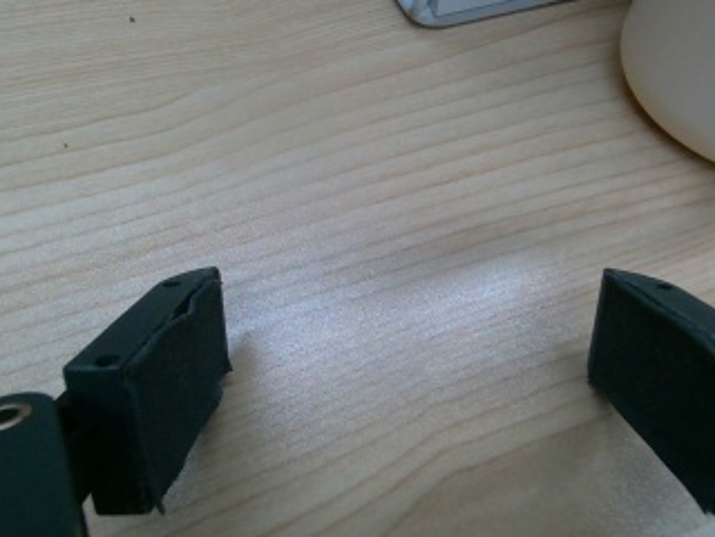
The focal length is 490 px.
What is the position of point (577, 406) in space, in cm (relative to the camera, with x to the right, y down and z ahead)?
(4.5, 2.8, 9.9)

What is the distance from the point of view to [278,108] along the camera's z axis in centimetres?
13.9

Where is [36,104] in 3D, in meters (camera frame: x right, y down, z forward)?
(-0.093, -0.048, 0.140)

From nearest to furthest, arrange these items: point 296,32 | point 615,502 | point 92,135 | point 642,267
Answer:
point 615,502, point 642,267, point 92,135, point 296,32

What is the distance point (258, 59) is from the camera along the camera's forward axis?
149 millimetres

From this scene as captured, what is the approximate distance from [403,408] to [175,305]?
1.98 inches

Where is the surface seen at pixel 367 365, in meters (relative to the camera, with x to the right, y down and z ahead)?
(0.002, 0.021, 0.103)

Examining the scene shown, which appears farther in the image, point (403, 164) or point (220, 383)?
point (403, 164)

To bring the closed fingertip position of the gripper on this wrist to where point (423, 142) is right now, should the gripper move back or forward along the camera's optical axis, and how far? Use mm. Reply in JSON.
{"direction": "forward", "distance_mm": 20}

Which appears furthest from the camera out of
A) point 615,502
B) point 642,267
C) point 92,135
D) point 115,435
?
point 92,135

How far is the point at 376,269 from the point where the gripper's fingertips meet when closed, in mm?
9

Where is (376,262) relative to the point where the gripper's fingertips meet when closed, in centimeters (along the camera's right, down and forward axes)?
(-0.6, -0.9, 0.2)

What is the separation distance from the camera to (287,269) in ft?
0.376

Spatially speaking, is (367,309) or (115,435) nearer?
(115,435)

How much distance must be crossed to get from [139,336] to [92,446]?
0.049 ft

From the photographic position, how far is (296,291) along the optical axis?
0.367 feet

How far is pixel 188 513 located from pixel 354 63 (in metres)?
0.127

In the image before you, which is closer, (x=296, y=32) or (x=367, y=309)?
(x=367, y=309)

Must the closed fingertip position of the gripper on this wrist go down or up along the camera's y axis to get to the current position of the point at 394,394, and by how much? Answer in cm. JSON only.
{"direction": "down", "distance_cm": 1.9}

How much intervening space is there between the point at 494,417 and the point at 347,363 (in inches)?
1.26

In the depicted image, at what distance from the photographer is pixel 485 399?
0.100 metres

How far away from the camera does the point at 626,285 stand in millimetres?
81

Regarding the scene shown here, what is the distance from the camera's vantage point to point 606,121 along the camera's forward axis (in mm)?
137

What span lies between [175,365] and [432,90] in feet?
0.359

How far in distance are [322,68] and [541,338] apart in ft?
0.331

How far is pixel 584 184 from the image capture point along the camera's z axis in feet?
0.414

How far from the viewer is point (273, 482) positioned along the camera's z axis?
92 mm
